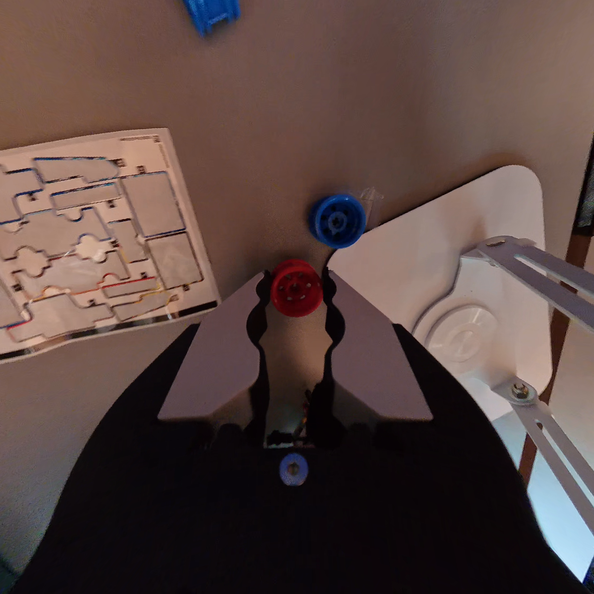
camera range to point 352,249: 16.9 centimeters
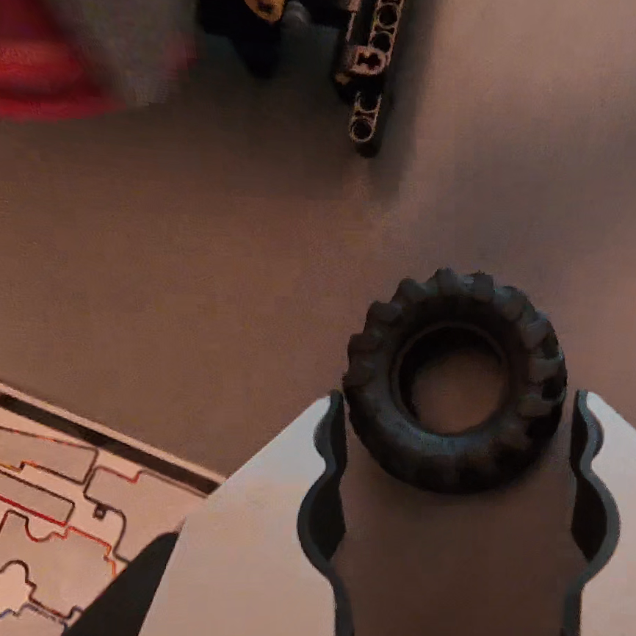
camera range to point 479,454: 13.0 centimeters
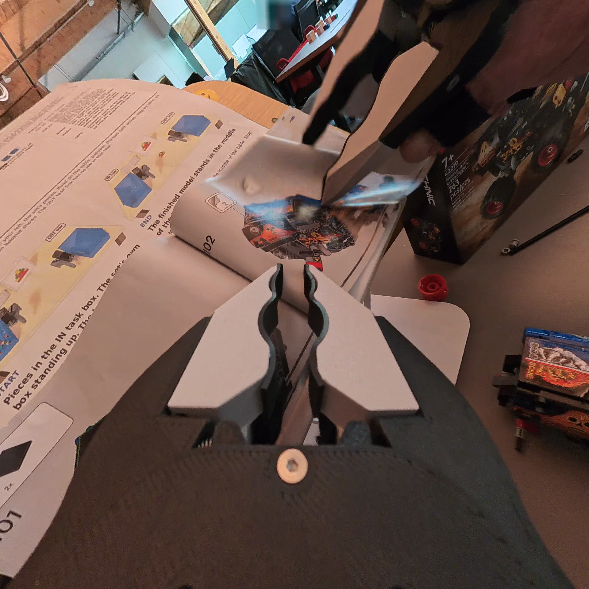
camera range to point 498,367: 23.9 centimeters
